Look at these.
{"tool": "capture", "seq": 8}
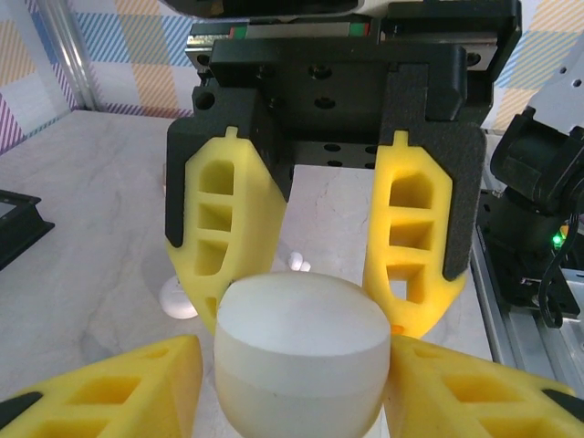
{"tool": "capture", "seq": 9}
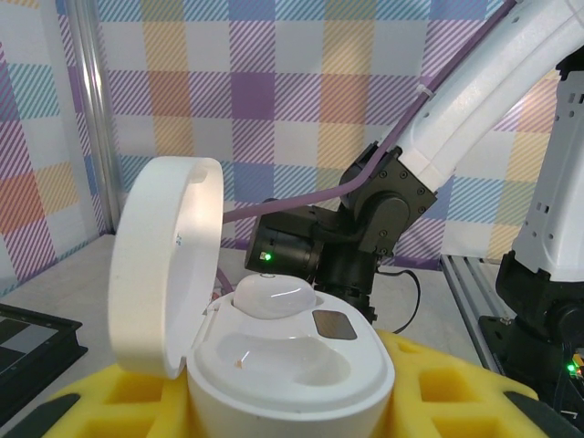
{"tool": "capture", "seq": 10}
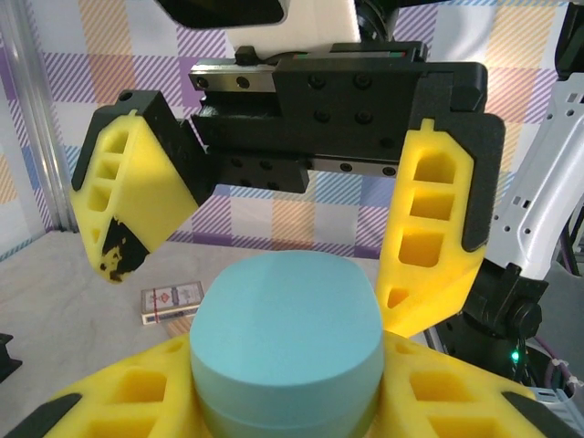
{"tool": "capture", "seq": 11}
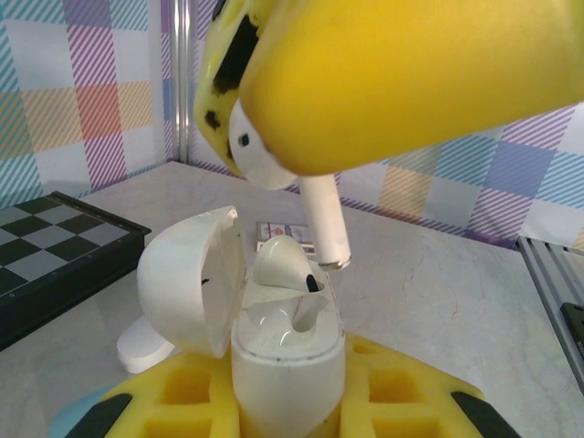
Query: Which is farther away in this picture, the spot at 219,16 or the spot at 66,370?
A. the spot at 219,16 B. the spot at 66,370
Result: B. the spot at 66,370
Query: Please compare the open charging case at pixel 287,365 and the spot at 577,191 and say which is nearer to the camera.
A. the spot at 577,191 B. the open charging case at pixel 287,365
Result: B. the open charging case at pixel 287,365
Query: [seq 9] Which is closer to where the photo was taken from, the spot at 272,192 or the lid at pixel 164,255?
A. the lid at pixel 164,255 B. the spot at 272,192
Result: A. the lid at pixel 164,255
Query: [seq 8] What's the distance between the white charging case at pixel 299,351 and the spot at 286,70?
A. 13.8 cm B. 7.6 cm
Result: B. 7.6 cm
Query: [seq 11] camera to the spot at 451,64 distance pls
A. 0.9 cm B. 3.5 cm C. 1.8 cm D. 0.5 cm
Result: B. 3.5 cm
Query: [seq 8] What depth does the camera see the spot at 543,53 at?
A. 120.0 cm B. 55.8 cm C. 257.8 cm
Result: B. 55.8 cm
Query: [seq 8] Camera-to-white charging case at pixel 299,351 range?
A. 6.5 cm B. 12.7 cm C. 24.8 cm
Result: A. 6.5 cm
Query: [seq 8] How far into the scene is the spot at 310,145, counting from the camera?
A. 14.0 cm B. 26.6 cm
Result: A. 14.0 cm
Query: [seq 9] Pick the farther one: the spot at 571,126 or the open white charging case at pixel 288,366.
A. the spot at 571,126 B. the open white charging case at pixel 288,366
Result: A. the spot at 571,126
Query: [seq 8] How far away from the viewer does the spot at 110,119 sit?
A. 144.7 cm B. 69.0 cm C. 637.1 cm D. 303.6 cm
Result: B. 69.0 cm
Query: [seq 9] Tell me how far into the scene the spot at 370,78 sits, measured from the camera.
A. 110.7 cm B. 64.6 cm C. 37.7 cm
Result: B. 64.6 cm
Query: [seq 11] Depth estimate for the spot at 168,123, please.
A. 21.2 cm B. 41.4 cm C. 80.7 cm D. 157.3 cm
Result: C. 80.7 cm
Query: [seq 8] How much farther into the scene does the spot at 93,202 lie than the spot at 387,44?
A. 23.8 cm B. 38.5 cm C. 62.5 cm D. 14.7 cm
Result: B. 38.5 cm
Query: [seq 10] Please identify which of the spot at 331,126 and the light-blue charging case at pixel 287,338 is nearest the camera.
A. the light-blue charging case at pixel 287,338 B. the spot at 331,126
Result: A. the light-blue charging case at pixel 287,338
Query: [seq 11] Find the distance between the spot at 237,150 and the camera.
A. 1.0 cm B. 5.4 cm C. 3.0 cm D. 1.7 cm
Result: B. 5.4 cm
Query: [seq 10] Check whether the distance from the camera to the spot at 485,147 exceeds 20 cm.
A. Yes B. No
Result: B. No
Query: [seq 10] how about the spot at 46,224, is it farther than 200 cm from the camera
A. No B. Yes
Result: A. No
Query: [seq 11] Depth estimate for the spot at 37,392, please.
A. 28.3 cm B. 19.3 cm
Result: A. 28.3 cm
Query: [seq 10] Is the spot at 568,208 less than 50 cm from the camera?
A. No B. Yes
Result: B. Yes
